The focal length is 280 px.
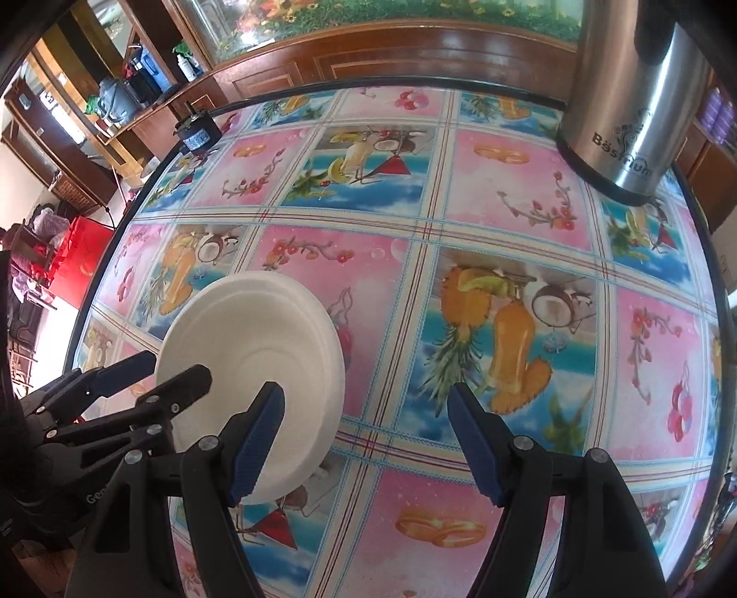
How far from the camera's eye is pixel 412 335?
168 millimetres

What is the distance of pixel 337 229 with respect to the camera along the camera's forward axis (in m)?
0.208

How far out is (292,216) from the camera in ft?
0.733

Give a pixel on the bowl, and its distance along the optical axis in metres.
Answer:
(257, 363), 0.179 metres

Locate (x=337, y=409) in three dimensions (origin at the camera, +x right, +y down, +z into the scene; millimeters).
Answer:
(-12, 42, 117)

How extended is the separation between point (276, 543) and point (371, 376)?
133 mm

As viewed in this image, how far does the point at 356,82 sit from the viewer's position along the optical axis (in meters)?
0.297

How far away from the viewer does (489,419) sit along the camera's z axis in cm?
8.5

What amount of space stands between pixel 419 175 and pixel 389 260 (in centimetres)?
8.8

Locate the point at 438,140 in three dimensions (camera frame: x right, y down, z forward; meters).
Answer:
(0.069, -0.162, 0.227)

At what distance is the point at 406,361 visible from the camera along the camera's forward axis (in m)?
0.163

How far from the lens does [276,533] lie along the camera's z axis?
0.445 ft

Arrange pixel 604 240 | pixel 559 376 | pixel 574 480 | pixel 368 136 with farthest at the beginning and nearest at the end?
pixel 368 136 > pixel 604 240 > pixel 559 376 > pixel 574 480

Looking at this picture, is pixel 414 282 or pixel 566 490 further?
pixel 414 282

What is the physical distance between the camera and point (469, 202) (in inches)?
7.71

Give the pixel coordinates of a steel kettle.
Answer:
(630, 106)

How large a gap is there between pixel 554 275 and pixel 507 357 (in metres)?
0.069

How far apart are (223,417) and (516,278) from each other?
0.218 metres

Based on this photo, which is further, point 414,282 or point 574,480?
point 414,282
